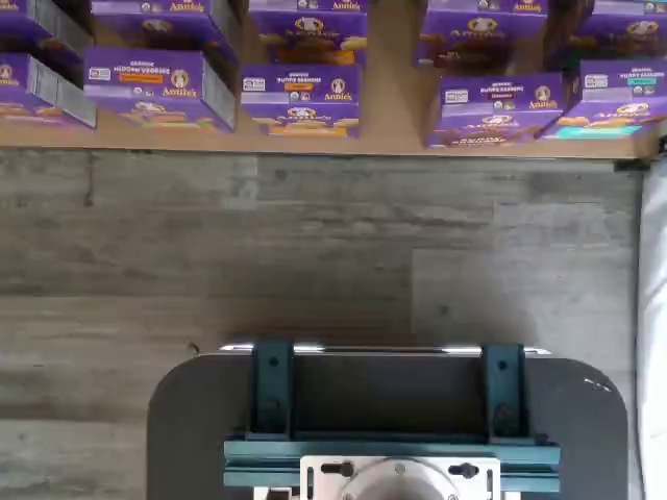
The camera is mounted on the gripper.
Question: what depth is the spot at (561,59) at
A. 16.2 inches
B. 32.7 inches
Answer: B.

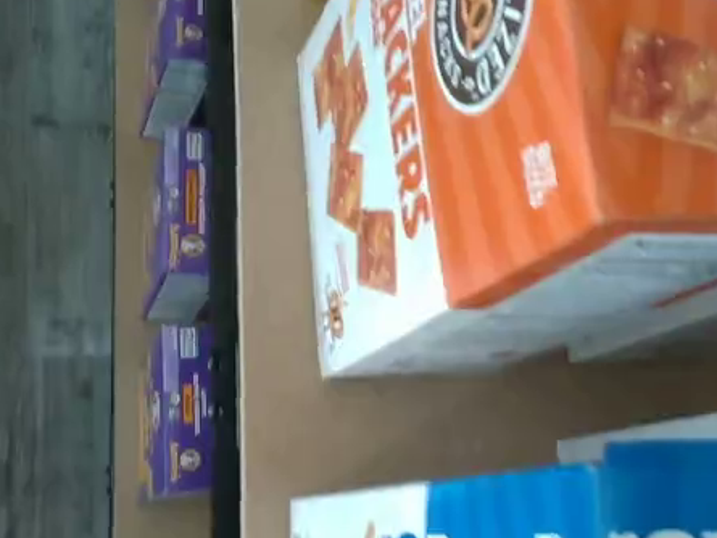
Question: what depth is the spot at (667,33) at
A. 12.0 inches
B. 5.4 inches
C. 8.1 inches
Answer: C.

